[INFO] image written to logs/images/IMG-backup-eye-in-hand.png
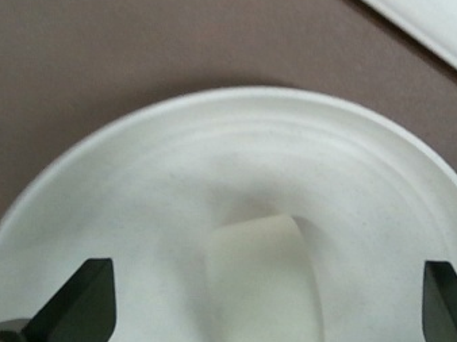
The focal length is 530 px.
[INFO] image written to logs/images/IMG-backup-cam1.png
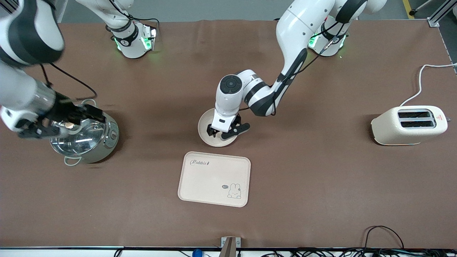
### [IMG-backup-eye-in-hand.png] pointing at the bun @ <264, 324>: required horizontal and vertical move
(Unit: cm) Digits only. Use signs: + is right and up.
(-0.2, -1.3)

